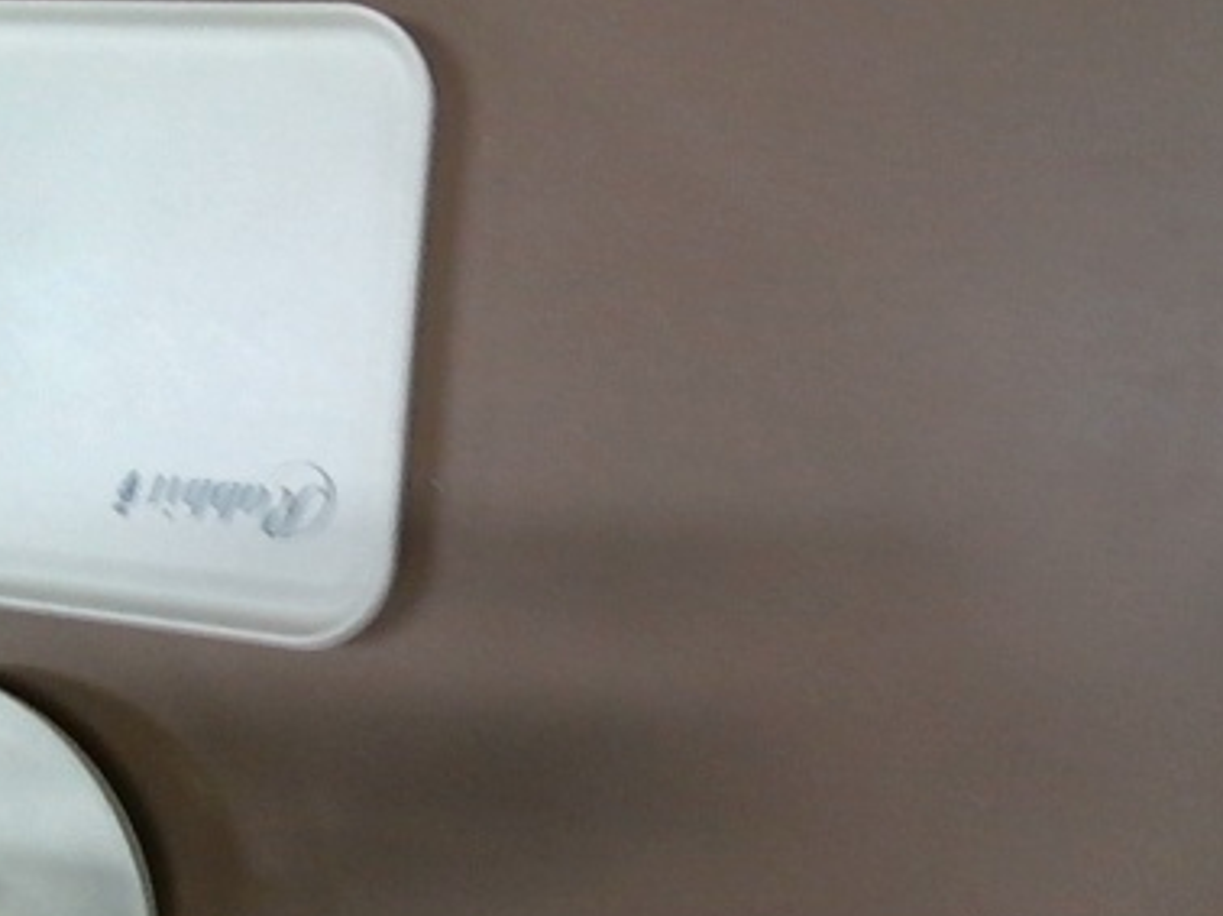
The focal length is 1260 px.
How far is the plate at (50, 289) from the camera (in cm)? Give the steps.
Actual size: about 22.3 cm
Edge pixels: (23, 608), (71, 4)
Apparent size = sqrt((71 - 23)^2 + (608 - 4)^2) = 606 px
Distance = focal length * actual size / apparent size = 1260 * 22.3 / 606 = 46.4 cm
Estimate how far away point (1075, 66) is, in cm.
38.3
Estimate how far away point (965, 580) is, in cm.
39.5
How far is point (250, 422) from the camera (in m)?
0.443
